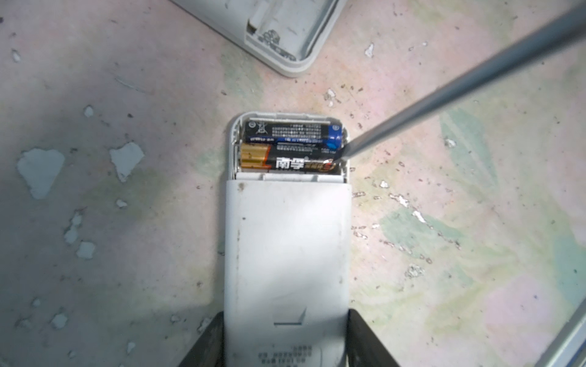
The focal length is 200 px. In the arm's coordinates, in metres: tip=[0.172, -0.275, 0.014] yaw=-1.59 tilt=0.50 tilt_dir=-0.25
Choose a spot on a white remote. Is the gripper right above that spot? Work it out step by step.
White remote: at (287, 248)
Going straight down, the gripper lands at: (283, 320)
Gap right in the picture ≈ 0.000 m
Gap up in the picture ≈ 0.032 m
Picture right, in the arm's axes = (cos(yaw), sin(yaw)) = (cos(-1.59), sin(-1.59)) = (-0.019, -1.000)
Picture up, in the arm's axes = (-sin(yaw), cos(yaw)) = (1.000, -0.019)
Move = gap right × picture right + gap up × picture up = 0.000 × (-0.019, -1.000) + 0.032 × (1.000, -0.019) = (0.032, -0.001) m
New position = tip + move = (0.172, -0.275) + (0.032, -0.001) = (0.204, -0.276) m
Distance to move = √(0.032² + (-0.001)²) = 0.032 m
Lined up (within 0.02 m)? 0.032 ≥ 0.02, so no
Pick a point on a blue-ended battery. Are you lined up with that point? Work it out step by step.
Blue-ended battery: at (293, 135)
Going straight down, the gripper lands at: (283, 320)
Gap right in the picture ≈ 0.004 m
Gap up in the picture ≈ 0.077 m
Picture right, in the arm's axes = (cos(yaw), sin(yaw)) = (cos(-1.59), sin(-1.59)) = (-0.019, -1.000)
Picture up, in the arm's axes = (-sin(yaw), cos(yaw)) = (1.000, -0.019)
Move = gap right × picture right + gap up × picture up = 0.004 × (-0.019, -1.000) + 0.077 × (1.000, -0.019) = (0.077, -0.005) m
New position = tip + move = (0.172, -0.275) + (0.077, -0.005) = (0.249, -0.280) m
Distance to move = √(0.077² + (-0.005)²) = 0.077 m
Lined up (within 0.02 m)? 0.077 ≥ 0.02, so no
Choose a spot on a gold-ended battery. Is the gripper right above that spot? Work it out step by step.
Gold-ended battery: at (287, 161)
Going straight down, the gripper lands at: (283, 320)
Gap right in the picture ≈ 0.001 m
Gap up in the picture ≈ 0.066 m
Picture right, in the arm's axes = (cos(yaw), sin(yaw)) = (cos(-1.59), sin(-1.59)) = (-0.019, -1.000)
Picture up, in the arm's axes = (-sin(yaw), cos(yaw)) = (1.000, -0.019)
Move = gap right × picture right + gap up × picture up = 0.001 × (-0.019, -1.000) + 0.066 × (1.000, -0.019) = (0.066, -0.002) m
New position = tip + move = (0.172, -0.275) + (0.066, -0.002) = (0.238, -0.277) m
Distance to move = √(0.066² + (-0.002)²) = 0.066 m
Lined up (within 0.02 m)? 0.066 ≥ 0.02, so no
